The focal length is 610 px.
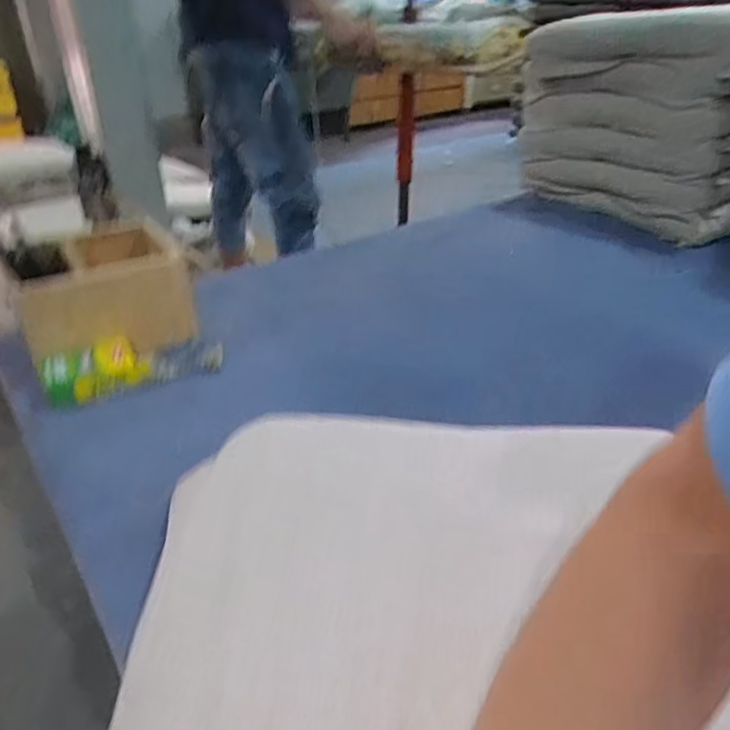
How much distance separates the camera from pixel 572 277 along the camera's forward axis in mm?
1183

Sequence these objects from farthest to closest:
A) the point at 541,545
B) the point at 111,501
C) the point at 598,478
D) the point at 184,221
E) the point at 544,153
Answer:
the point at 184,221 > the point at 544,153 > the point at 111,501 > the point at 598,478 > the point at 541,545

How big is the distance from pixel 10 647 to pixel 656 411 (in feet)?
4.629

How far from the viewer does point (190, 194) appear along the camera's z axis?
2.678 meters

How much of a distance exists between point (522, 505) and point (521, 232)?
83.1cm

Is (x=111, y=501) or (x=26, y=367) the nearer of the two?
(x=111, y=501)

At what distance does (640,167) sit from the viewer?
1187mm

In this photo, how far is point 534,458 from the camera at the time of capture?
55.9 centimetres

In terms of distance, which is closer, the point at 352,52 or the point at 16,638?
the point at 16,638

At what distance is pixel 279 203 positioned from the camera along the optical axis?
153.4 cm

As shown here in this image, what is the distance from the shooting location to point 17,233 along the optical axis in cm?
80.8

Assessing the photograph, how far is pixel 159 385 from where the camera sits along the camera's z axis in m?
0.799

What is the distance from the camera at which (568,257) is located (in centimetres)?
119.8

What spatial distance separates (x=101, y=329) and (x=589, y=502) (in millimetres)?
633

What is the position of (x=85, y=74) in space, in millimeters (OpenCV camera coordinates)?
(-609, -631, 1336)

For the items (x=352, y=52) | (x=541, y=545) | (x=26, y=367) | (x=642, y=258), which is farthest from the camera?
(x=352, y=52)

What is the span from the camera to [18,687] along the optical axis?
1261mm

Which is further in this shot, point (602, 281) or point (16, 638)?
point (16, 638)

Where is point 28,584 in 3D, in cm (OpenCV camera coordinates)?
(-78.8, 51.3, 143.6)

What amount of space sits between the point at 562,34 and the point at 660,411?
726 mm

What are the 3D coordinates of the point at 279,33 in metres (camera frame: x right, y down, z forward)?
(-0.188, -0.732, 1.356)

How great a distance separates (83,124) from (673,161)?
4.158 feet

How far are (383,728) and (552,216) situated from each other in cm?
112.9
